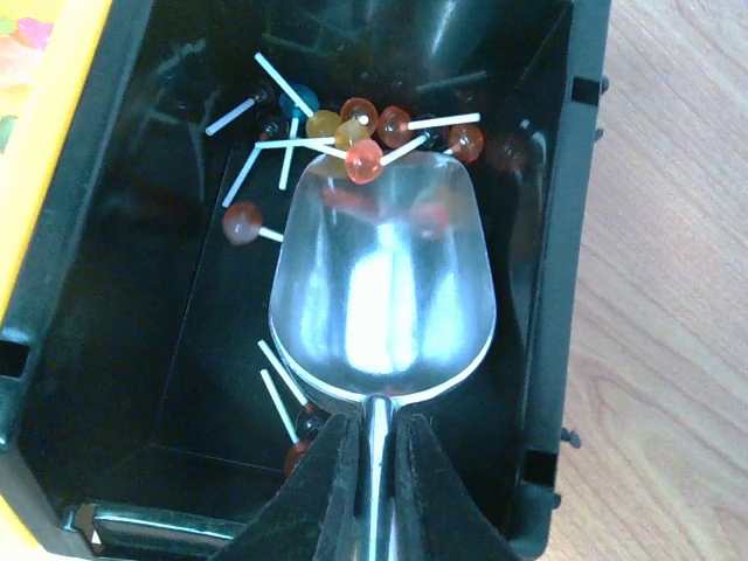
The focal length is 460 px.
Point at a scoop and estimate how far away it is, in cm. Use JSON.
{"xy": [382, 303], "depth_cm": 11.7}
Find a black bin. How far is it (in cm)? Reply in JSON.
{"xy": [138, 421], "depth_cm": 14.8}
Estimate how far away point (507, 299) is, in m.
0.12
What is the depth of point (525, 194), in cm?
12.0
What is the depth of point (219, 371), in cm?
16.6
